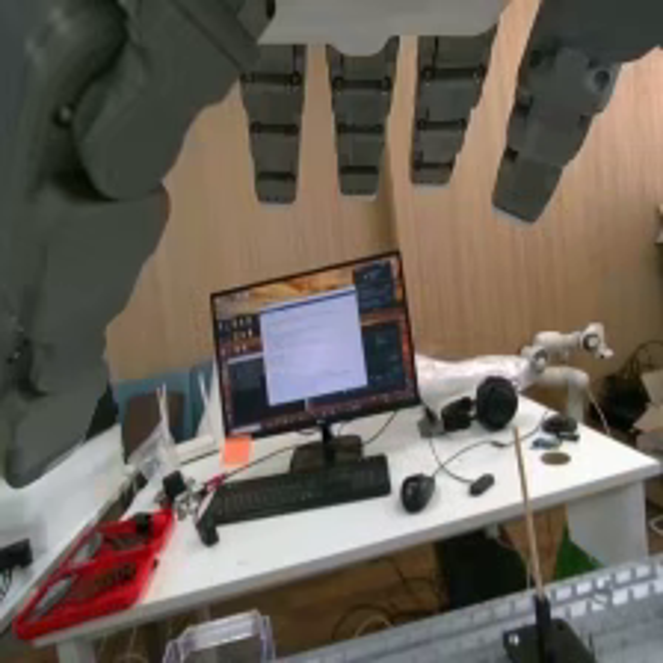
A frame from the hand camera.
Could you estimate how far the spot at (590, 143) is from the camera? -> 271.2 cm
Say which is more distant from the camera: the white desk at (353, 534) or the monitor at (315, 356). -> the monitor
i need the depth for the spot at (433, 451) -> 101.2 cm
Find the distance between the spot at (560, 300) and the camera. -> 268.5 cm
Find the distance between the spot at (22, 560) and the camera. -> 84.0 cm
